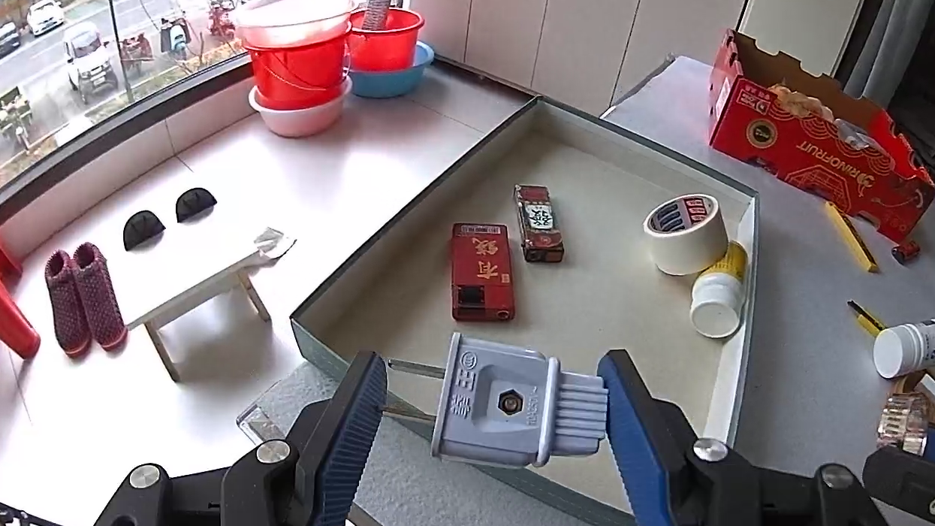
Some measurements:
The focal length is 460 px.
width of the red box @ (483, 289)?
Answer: Close to 33 mm.
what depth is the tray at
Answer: It's 265 mm away.
